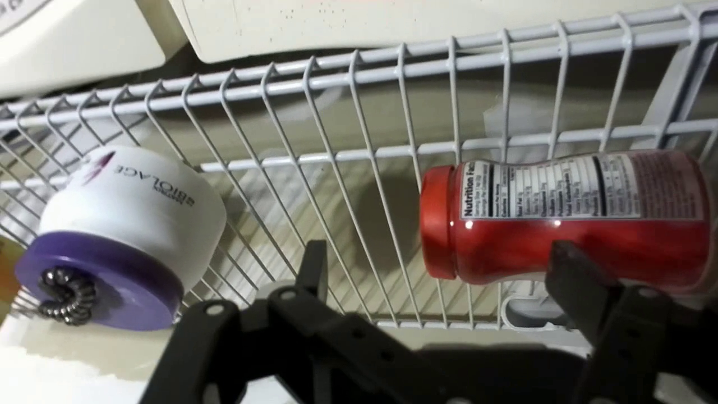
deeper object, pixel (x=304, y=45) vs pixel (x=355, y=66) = Pixel (x=304, y=45)
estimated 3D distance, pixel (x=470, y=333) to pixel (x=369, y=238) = 18.6cm
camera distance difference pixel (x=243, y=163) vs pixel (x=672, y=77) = 6.6cm
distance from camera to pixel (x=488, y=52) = 21.3cm
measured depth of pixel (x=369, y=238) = 55.8cm
